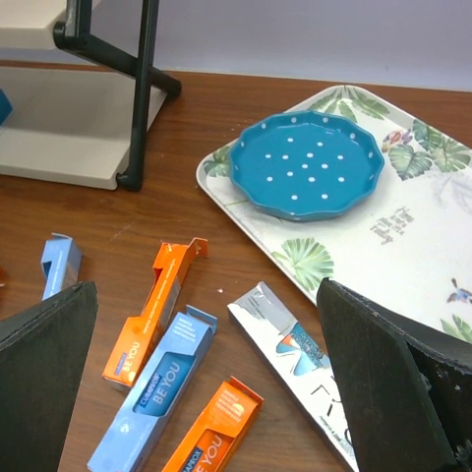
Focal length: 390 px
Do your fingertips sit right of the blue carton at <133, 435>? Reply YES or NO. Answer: YES.
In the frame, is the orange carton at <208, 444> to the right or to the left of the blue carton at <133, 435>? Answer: Right.
